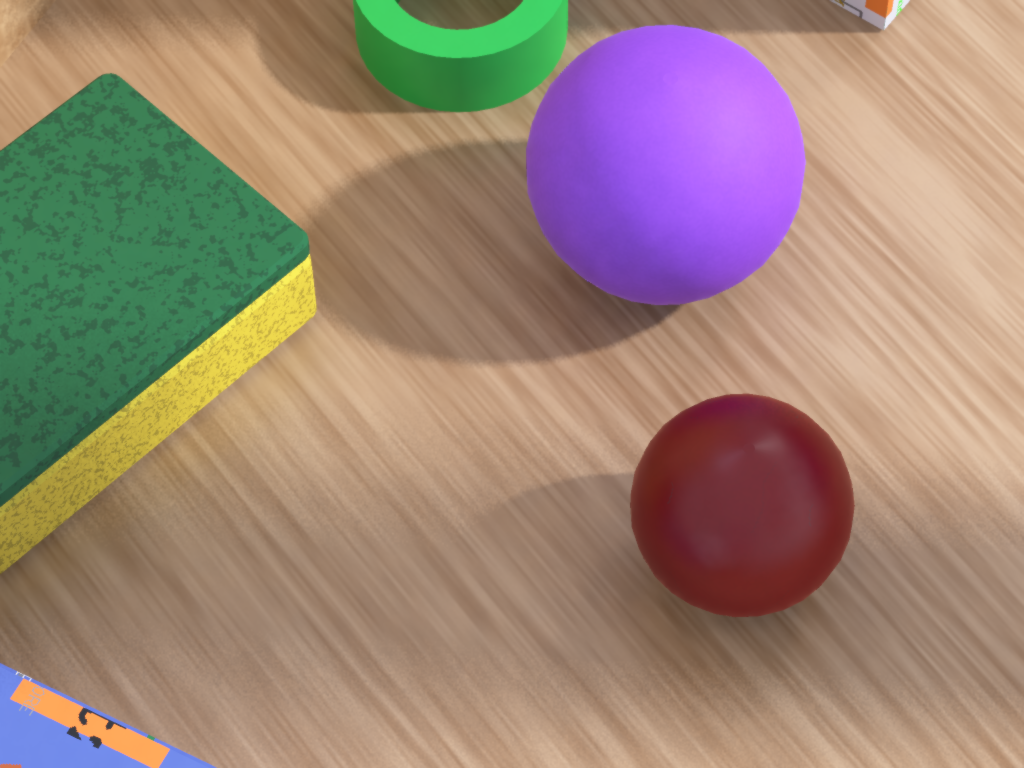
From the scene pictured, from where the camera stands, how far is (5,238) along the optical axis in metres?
0.570

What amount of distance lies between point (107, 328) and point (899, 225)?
170 millimetres

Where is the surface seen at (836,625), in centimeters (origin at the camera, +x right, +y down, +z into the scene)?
(6.3, 4.7, 55.5)

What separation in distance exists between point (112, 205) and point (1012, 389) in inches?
7.38

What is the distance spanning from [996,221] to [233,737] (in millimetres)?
197

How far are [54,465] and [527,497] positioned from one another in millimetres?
94

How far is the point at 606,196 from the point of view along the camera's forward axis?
1.819 ft

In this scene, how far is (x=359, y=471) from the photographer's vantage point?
0.574 meters

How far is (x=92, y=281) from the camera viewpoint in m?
0.565

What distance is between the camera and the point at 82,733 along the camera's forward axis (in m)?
0.505

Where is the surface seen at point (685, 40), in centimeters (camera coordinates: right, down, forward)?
(3.4, -6.8, 56.3)

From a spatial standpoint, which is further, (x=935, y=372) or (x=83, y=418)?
(x=935, y=372)

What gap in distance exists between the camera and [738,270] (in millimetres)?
568

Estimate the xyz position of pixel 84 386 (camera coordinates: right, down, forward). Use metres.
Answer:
(-0.083, 0.000, 0.552)

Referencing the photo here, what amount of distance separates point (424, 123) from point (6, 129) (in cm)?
9.1

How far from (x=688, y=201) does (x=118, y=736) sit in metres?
0.151

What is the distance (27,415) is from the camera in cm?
54.8

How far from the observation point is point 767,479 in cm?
52.4

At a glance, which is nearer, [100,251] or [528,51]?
[100,251]

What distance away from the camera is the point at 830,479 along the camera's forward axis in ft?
1.742
